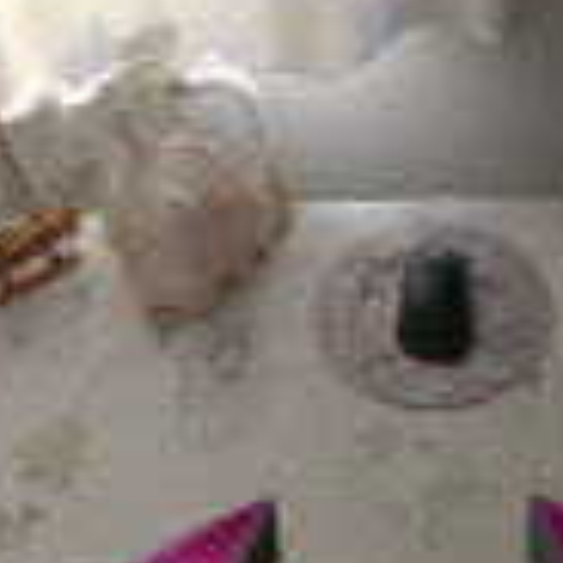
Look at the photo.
### What's the range from the camera to point x=510, y=486? Roughly is fine.
35 centimetres

### I'd like the distance from the camera to point x=229, y=333. Roughly is fine.
51 centimetres

### Distance between point x=547, y=296 and point x=241, y=272 please
Roughly is fine.
30 centimetres

### Okay, point x=547, y=296 versus point x=309, y=45: which one's closer to the camera?
point x=547, y=296

### Is point x=498, y=107 at a shallower depth than point x=241, y=272?
no

### How far into the scene is point x=413, y=3, counting from the camera? Roughly is fine.
62 centimetres

### Quick check: how far is point x=309, y=45 from point x=229, y=333? Roughly is fine.
33 centimetres

